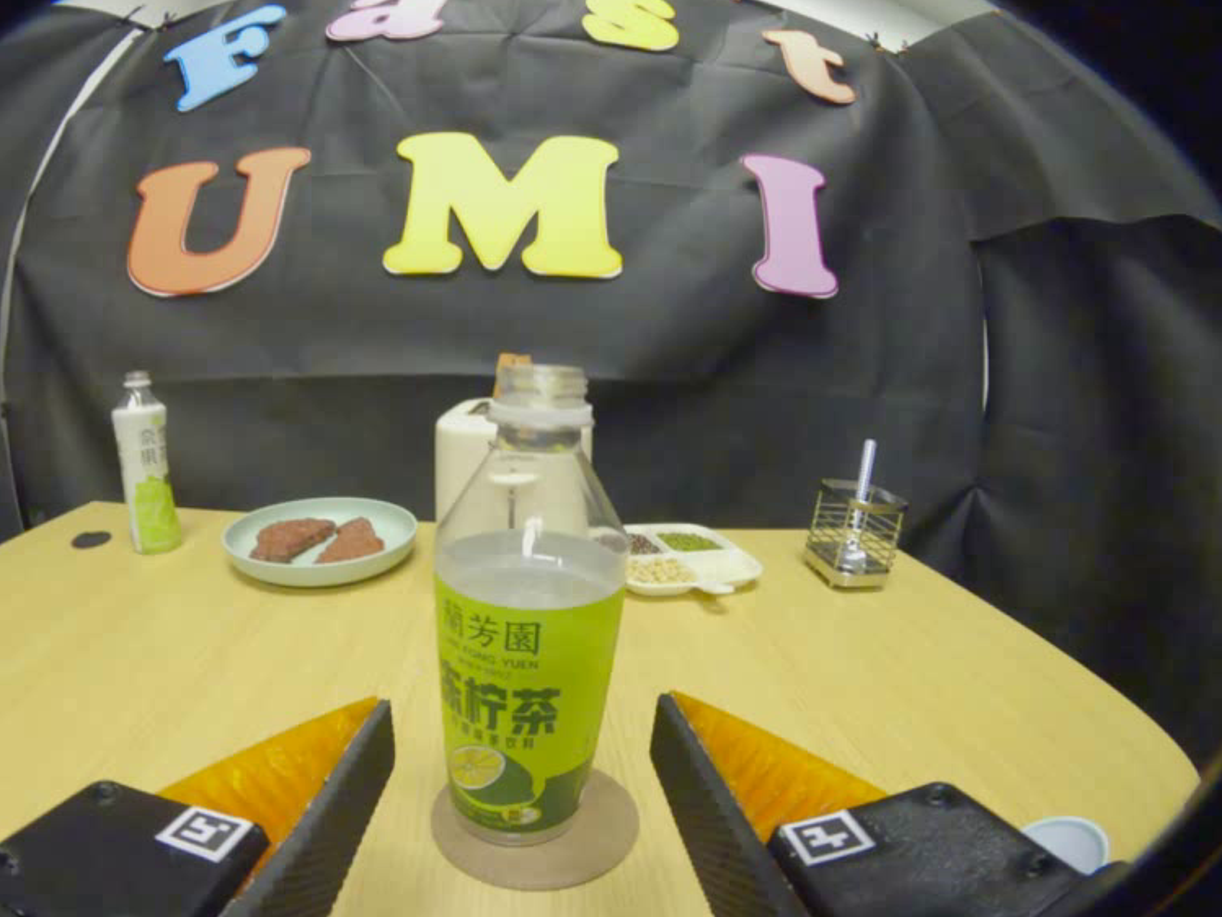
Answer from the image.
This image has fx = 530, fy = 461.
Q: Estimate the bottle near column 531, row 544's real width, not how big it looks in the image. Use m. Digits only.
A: 0.055
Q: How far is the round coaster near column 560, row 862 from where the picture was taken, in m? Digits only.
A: 0.167
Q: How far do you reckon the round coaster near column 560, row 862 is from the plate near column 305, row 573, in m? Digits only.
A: 0.330
